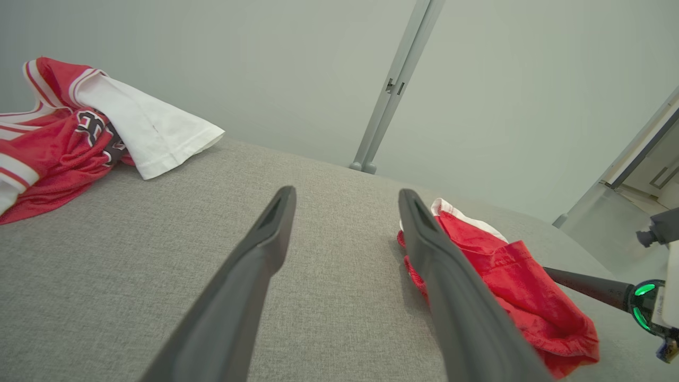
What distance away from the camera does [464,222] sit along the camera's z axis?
293mm

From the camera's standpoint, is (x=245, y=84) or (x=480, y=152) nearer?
(x=245, y=84)

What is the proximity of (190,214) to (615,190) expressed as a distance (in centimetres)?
510.0

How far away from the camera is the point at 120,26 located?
53.3 cm

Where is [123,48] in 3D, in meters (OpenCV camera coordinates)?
(-0.482, -0.298, 0.556)

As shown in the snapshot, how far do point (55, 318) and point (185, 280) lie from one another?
0.247ft

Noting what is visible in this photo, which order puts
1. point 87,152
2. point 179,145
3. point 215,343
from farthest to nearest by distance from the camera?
point 179,145, point 87,152, point 215,343

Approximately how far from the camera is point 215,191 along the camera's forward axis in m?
0.284

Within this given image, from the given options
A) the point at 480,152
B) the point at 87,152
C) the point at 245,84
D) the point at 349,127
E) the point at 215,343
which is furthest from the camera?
the point at 480,152

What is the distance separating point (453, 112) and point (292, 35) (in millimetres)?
486

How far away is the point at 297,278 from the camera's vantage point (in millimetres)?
226

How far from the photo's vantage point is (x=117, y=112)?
24.3 cm

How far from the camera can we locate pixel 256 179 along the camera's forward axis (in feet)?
1.074

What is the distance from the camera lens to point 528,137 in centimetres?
83.0

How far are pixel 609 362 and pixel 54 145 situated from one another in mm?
595

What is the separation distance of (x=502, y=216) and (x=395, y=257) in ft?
1.099

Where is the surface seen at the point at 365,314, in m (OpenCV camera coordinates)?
(0.022, 0.113, 0.219)

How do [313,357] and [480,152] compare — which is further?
[480,152]

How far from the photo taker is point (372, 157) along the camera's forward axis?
0.797 m

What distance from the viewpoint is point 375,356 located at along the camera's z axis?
19.5 cm

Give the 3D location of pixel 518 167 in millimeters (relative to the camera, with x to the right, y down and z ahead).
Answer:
(623, -51, 893)

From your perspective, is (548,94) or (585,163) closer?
(548,94)

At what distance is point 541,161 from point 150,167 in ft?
3.609
